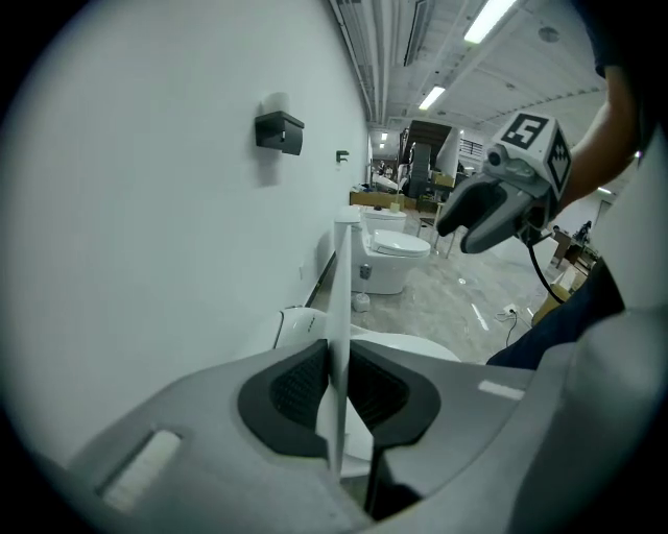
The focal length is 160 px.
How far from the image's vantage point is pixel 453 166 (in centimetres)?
363.4

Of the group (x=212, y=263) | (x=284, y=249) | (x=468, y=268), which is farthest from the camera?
(x=468, y=268)

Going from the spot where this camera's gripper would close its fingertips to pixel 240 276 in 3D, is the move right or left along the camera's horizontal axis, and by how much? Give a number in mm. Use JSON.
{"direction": "left", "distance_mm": 314}

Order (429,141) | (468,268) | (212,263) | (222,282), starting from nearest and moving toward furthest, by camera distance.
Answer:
(212,263) → (222,282) → (468,268) → (429,141)

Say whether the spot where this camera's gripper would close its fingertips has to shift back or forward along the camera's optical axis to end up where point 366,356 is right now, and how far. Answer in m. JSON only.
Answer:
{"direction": "back", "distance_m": 0.025}

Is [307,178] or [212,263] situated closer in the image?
[212,263]

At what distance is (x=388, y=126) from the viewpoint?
12.921ft

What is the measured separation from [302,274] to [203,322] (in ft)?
2.172

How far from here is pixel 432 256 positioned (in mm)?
1886

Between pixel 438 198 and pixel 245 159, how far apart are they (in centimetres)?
529.9

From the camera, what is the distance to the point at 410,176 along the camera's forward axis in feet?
13.855

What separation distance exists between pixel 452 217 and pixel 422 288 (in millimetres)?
1371

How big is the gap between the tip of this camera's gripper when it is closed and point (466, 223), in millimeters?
230

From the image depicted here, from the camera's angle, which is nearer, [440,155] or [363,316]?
[363,316]

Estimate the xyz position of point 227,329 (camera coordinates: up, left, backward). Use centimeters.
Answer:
(-20.8, 34.0, -43.0)

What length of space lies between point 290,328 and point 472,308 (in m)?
1.542

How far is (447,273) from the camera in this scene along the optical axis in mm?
1542

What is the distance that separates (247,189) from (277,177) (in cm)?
18.4

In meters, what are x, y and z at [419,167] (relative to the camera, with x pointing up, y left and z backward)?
(2.934, -2.598, -3.966)

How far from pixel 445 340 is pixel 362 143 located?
3.894 m

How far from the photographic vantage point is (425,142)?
381.5 centimetres

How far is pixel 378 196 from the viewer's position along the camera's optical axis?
213.7 centimetres

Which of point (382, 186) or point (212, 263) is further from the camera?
point (382, 186)

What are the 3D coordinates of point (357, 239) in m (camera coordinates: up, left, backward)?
(0.168, -0.164, -1.038)

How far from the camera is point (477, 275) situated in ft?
4.924

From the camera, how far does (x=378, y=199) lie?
2.150 metres

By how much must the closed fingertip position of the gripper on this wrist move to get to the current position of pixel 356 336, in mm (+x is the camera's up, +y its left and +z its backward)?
(-182, -69, -374)
